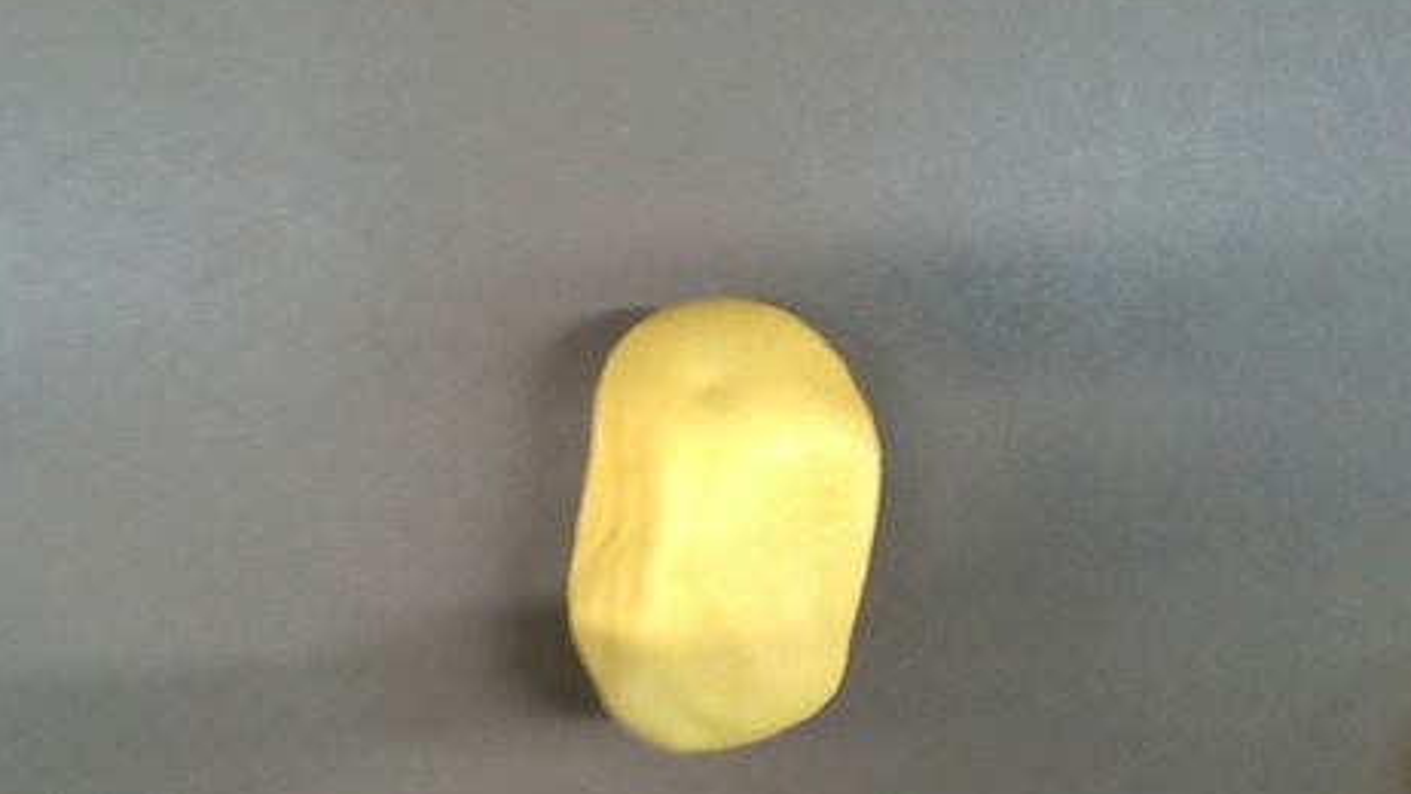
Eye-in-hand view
The small lumpy yellow-orange potato has a width of 2.2 inches.
The maximum extent of the small lumpy yellow-orange potato is roughly 3.5 inches.
The camera depth at the small lumpy yellow-orange potato is 8.5 inches.
